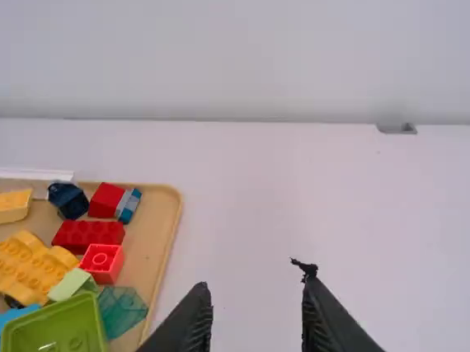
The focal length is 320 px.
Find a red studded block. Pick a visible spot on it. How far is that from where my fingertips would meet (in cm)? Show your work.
Where the fingertips would meet: at (256, 295), depth: about 9.5 cm
Red studded block: at (108, 195), depth: about 37.3 cm
Forward = object depth - fingertip depth = 37.3 - 9.5 = 27.8 cm
Right of the fingertips: about -17.1 cm
Down from the fingertips: about -1.5 cm
Straight-line distance = sqrt(forward^2 + right^2 + down^2) = sqrt(27.8^2 + (-17.1)^2 + (-1.5)^2) = 32.7 cm
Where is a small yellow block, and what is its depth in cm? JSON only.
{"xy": [3, 208], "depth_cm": 36.0}
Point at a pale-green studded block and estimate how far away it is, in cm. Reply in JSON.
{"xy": [77, 282], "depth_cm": 28.0}
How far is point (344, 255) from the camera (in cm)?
35.0
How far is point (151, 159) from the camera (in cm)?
47.4
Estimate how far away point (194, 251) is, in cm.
35.2
